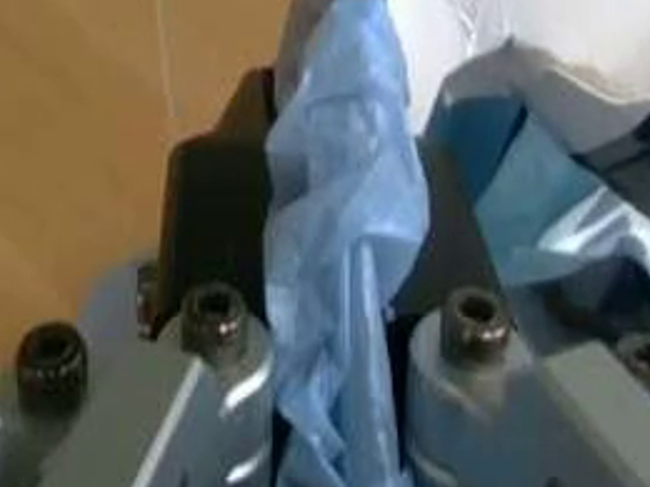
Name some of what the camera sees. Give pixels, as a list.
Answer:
- blue bag [348,93]

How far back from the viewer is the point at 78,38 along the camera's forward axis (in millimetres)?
547

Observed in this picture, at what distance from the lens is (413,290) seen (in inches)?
4.12

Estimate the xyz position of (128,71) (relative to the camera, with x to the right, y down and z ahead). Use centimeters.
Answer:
(-13.6, -9.0, 54.6)

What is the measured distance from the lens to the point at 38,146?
0.504 m

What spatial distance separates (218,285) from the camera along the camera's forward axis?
10.0 centimetres

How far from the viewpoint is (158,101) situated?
541 mm

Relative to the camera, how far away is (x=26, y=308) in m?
0.459

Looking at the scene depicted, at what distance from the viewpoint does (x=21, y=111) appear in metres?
0.510

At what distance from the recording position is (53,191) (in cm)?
49.4
